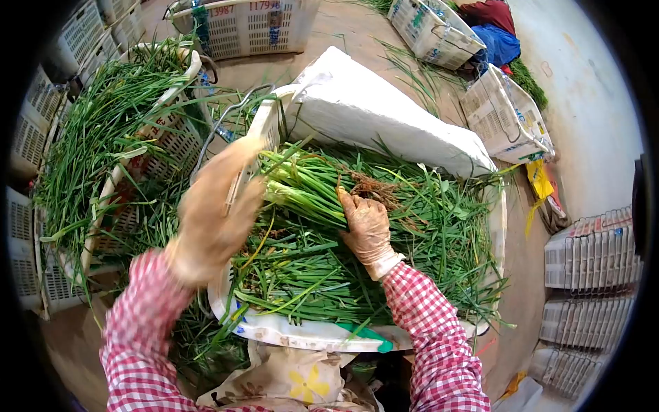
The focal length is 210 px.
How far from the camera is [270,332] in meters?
0.283

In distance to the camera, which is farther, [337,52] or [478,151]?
[478,151]

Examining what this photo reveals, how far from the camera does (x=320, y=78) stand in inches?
14.24

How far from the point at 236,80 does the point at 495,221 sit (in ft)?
3.568

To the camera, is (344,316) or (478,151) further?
(478,151)

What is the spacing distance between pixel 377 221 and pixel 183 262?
29.4 centimetres

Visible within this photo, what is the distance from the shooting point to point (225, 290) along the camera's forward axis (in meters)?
0.302

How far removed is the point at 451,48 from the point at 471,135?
92.2 centimetres

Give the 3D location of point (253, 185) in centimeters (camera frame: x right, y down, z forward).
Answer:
(-7.0, -2.1, 18.9)

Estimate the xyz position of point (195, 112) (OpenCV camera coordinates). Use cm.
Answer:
(-37.8, -27.3, 47.2)

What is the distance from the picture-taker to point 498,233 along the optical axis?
1.479 feet

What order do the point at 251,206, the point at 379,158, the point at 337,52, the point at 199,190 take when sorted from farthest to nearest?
1. the point at 379,158
2. the point at 337,52
3. the point at 251,206
4. the point at 199,190

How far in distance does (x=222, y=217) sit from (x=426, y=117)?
47.9 cm

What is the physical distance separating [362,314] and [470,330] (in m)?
0.286

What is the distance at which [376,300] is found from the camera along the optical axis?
0.429 m

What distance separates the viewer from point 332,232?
0.410 metres

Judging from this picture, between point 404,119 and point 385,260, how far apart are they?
0.296m

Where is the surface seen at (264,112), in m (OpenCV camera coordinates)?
(-0.115, -0.172, 0.341)

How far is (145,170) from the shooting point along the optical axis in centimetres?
37.9

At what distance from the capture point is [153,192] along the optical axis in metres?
0.443

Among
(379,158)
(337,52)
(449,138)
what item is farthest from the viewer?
(379,158)

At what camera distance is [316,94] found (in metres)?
0.369

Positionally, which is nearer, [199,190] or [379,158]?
[199,190]
